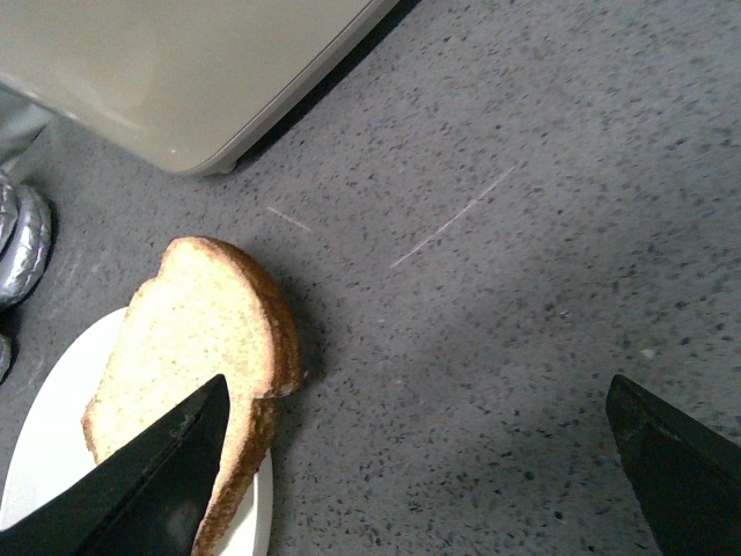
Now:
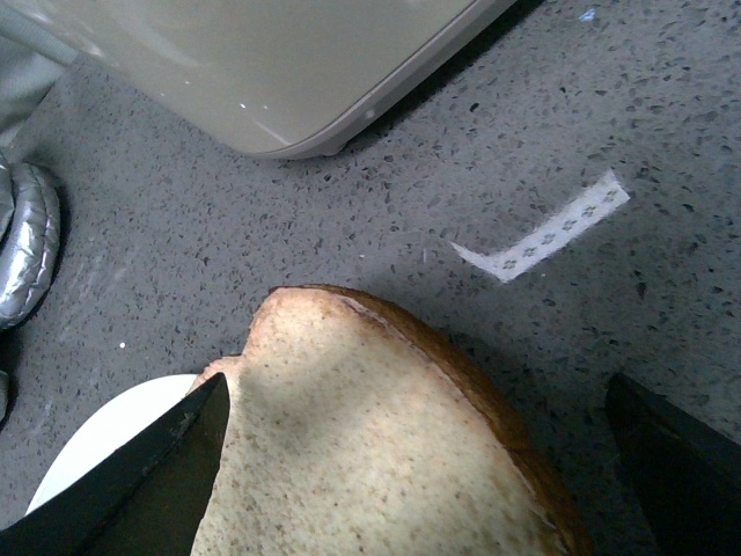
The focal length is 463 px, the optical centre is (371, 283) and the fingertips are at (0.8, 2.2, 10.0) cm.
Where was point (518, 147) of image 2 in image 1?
[320, 165]
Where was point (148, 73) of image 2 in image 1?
[109, 133]
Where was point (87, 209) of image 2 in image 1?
[71, 216]
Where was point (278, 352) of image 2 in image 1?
[174, 272]
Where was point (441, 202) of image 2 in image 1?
[282, 197]
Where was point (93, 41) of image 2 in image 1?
[69, 110]
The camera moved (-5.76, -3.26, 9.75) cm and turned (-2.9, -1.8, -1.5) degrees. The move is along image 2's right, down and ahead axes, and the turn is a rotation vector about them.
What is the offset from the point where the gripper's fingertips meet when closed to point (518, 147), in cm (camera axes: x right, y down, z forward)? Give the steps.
Same point in image 1: (320, 165)
Lens distortion: small
Corrected for the turn = (320, 165) rotated by (2.9, 1.8, 1.5) degrees = (337, 139)
Parallax in x = 337 - 518 = -181 px
Pixels from centre = 337 - 371 = -34 px
Depth = (focal length * move right - pixels from centre * move ahead) / parallax = (463 * (-5.76) - (-34) * 9.75) / (-181) = (-2666.88 - (-331.5)) / (-181) = -2335.38 / (-181) = 12.9 cm
Right of the camera = (x - centre x) * depth / focal length = (518 - 371) * 12.9 / 463 = 4.1 cm
Down from the camera = (y - centre y) * depth / focal length = (147 - 283) * 12.9 / 463 = -3.8 cm
Offset = (right, down, depth) - fingertips = (4.1, -3.8, 12.9) - (0.8, 2.2, 10.0) = (3.3, -6.0, 2.9) cm
Is that point where the fingertips would close? no
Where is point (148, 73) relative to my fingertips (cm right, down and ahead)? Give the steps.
Same point in image 1: (109, 133)
Lens distortion: small, but the parallax is too slight for a reliable depth
Depth ≈ 11.2 cm
Right of the camera = (x - centre x) * depth / focal length = (148 - 371) * 11.2 / 463 = -5.4 cm
Down from the camera = (y - centre y) * depth / focal length = (73 - 283) * 11.2 / 463 = -5.1 cm
Offset = (right, down, depth) - fingertips = (-5.4, -5.1, 11.2) - (0.8, 2.2, 10.0) = (-6.2, -7.3, 1.2) cm
Is that point where the fingertips would close? no
